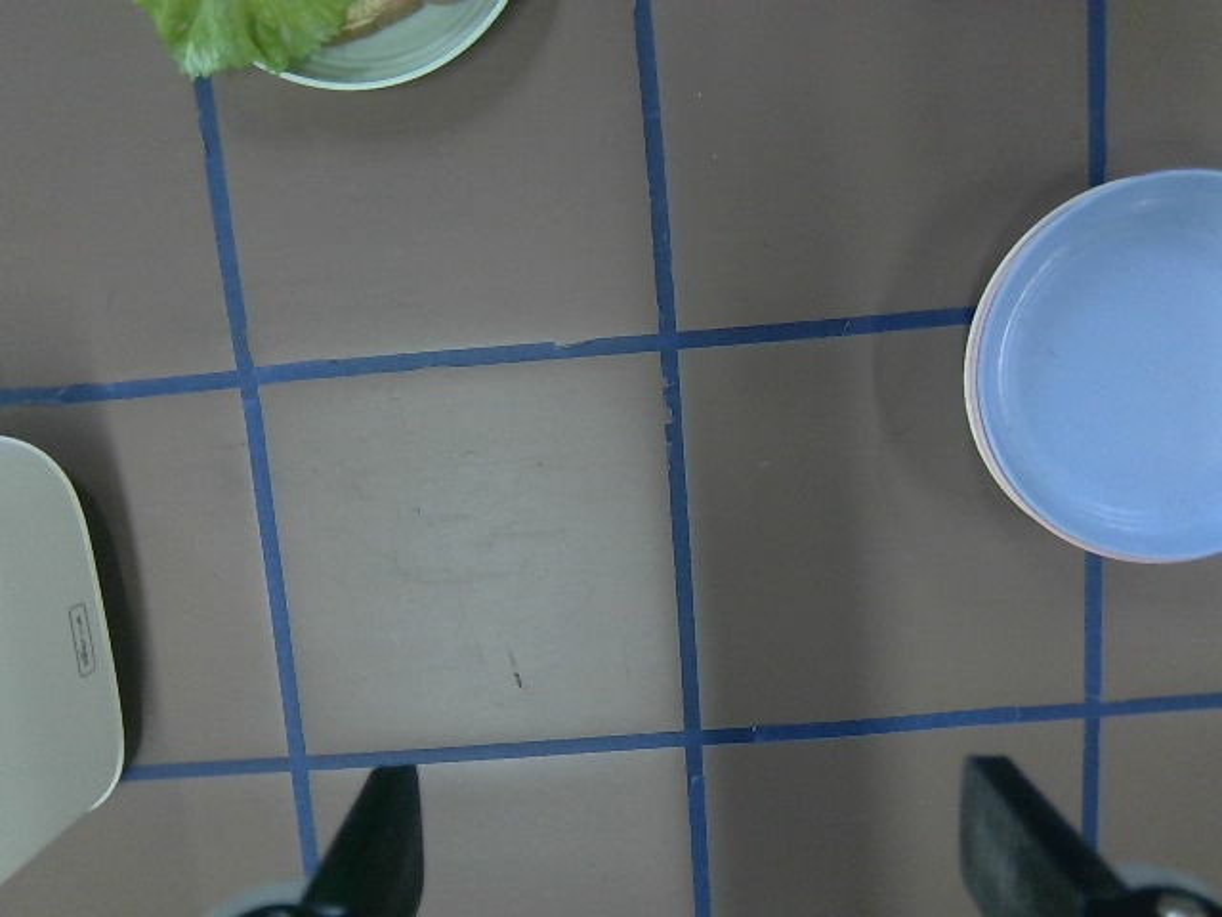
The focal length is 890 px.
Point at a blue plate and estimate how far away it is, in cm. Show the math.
Pixel: (1093, 381)
Endpoints: (1094, 190), (1094, 549)
Size in pixels = 549 - 190 = 359 px
True size ≈ 19.5 cm
Depth = focal length · true size / size in pixels = 890 · 19.5 / 359 = 48.3 cm
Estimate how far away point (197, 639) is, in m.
0.53
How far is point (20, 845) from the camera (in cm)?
43.1
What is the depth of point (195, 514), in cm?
51.9
